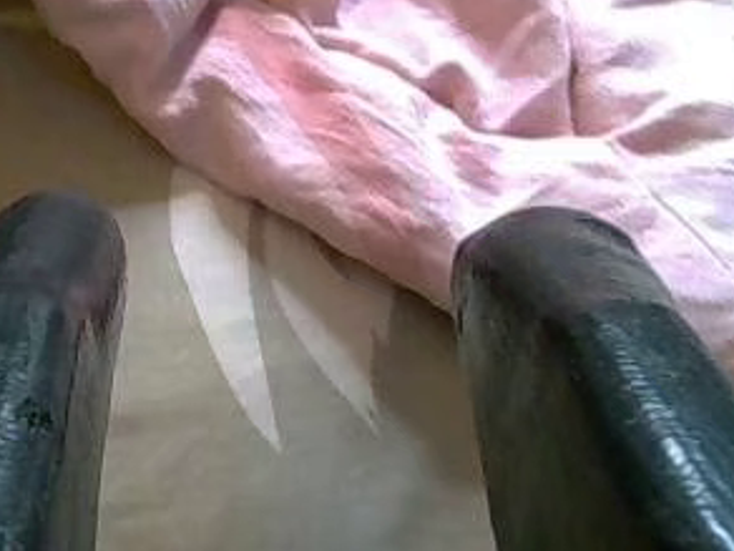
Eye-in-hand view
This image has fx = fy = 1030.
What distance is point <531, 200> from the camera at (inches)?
Its depth is about 8.7in.
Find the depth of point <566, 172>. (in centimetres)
It's roughly 22.6cm from the lens.
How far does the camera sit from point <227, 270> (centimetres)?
Depth: 21.9cm.
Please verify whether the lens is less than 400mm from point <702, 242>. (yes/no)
Yes
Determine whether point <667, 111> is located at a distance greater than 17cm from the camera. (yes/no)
Yes
